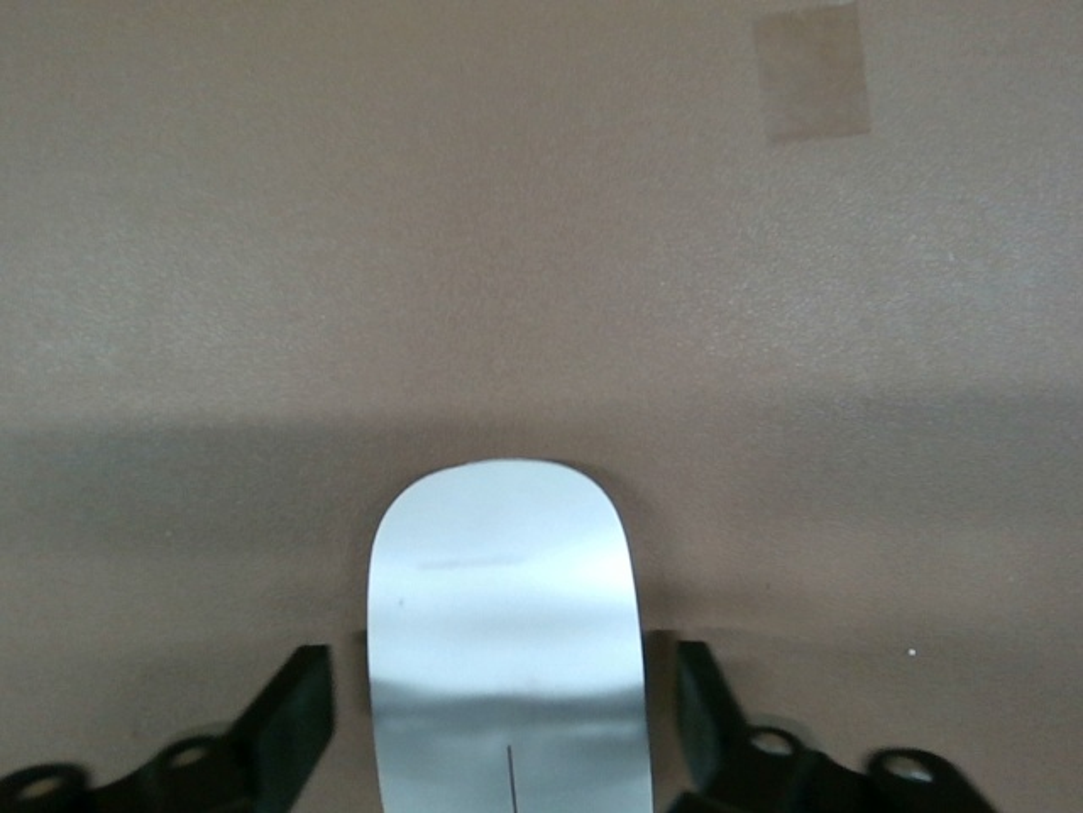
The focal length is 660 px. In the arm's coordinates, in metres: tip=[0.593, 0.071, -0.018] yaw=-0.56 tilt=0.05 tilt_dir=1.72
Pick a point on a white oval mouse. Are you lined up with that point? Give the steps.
White oval mouse: pixel (505, 593)
Spot straight below the gripper: (505, 661)
Offset right in the image ≈ 0.003 m
Offset up in the image ≈ 0.024 m
Image right, in the arm's axes = (cos(yaw), sin(yaw)) = (cos(-0.56), sin(-0.56)) = (0.847, -0.531)
Image up, in the arm's axes = (-sin(yaw), cos(yaw)) = (0.531, 0.847)
Move = offset right × image right + offset up × image up = 0.003 × (0.847, -0.531) + 0.024 × (0.531, 0.847) = (0.015, 0.019) m
Goal = tip + move = (0.593, 0.071) + (0.015, 0.019) = (0.608, 0.090) m
Distance to move = √(0.015² + 0.019²) = 0.024 m
Lined up (within 0.02 m)? 0.024 ≥ 0.02, so no
